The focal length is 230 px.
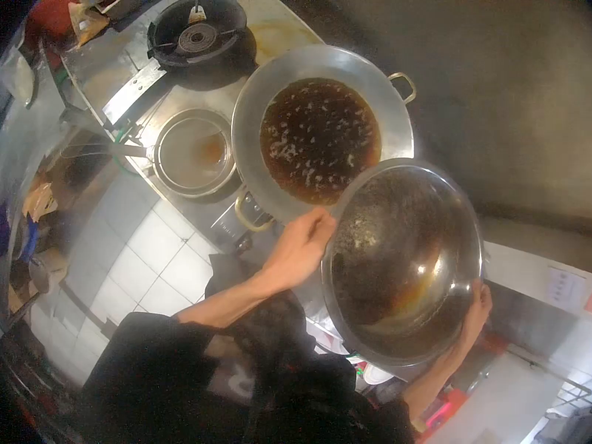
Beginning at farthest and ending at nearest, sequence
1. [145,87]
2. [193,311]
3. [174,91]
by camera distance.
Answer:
[174,91]
[145,87]
[193,311]

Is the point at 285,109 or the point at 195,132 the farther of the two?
the point at 195,132

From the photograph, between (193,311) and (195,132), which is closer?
(193,311)

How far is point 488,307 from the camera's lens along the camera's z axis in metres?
0.321

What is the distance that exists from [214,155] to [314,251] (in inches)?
18.46

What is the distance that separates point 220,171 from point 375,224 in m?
0.451

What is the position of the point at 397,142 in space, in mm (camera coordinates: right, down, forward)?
(271, -214, 543)

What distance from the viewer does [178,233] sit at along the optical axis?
46.87 inches

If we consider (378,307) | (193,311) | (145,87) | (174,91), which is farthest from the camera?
(174,91)

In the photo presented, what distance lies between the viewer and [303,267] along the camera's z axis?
27.2 centimetres

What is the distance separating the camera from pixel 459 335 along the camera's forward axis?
1.091ft

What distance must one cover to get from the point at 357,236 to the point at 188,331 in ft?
0.989

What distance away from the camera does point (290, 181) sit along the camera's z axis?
21.34 inches

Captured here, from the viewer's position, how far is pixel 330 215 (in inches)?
12.70

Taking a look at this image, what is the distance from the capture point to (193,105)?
1.844ft

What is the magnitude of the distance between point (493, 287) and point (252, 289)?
4.147 feet

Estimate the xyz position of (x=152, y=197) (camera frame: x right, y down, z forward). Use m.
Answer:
(-0.782, -0.127, 1.060)

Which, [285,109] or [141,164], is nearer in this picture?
[285,109]

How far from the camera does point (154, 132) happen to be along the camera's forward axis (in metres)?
0.541

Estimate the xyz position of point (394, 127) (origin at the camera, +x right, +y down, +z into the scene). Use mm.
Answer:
(261, -255, 532)

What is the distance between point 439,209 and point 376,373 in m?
1.406

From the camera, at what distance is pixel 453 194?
1.284ft

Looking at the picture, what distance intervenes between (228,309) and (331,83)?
1.839 feet
